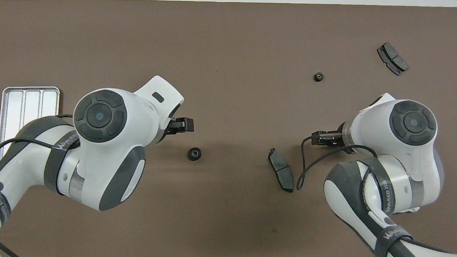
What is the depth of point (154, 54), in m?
0.906
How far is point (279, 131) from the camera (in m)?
0.884
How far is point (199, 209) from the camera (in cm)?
85.5
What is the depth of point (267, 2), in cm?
93.0
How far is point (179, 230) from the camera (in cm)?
84.9
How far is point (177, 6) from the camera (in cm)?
92.8
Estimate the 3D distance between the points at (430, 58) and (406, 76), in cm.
9.2
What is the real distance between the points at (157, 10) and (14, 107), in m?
0.450
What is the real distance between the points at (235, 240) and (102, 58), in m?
0.583
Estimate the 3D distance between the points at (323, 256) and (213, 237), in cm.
27.6
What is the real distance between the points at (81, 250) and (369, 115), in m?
0.715
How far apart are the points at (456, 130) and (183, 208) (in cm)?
73.4
